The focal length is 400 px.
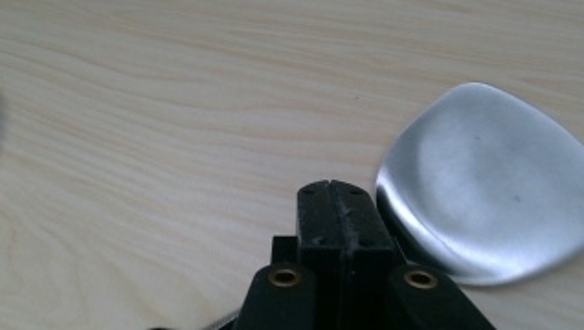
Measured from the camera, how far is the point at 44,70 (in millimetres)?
267

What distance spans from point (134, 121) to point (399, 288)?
198 millimetres

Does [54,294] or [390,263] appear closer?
[390,263]

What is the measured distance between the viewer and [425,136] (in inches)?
7.12

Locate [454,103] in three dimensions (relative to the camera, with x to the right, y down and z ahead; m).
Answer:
(0.076, -0.028, 0.187)

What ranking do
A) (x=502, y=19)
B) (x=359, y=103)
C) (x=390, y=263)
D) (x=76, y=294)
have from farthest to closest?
1. (x=502, y=19)
2. (x=359, y=103)
3. (x=76, y=294)
4. (x=390, y=263)

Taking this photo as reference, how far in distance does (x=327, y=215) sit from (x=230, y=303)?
8.9 cm

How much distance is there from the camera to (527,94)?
20.8 centimetres

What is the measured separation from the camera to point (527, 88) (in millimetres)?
210

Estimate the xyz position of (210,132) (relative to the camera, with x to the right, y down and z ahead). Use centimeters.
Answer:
(-4.4, -1.7, 21.6)

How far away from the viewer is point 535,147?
0.545ft

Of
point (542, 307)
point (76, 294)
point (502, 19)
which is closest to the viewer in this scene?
point (542, 307)

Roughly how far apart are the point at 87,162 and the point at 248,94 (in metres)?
0.096

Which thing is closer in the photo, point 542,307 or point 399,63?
point 542,307

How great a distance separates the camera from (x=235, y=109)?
8.85 inches

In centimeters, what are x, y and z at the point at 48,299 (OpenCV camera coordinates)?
(-10.5, 5.8, 16.7)

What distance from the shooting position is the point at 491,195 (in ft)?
0.520

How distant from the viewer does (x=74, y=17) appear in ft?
0.988

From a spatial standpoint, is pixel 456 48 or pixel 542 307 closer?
pixel 542 307

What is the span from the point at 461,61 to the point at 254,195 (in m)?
0.140

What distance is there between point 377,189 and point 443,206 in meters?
0.029

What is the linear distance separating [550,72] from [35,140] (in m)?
0.288

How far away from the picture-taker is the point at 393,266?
7.6 cm
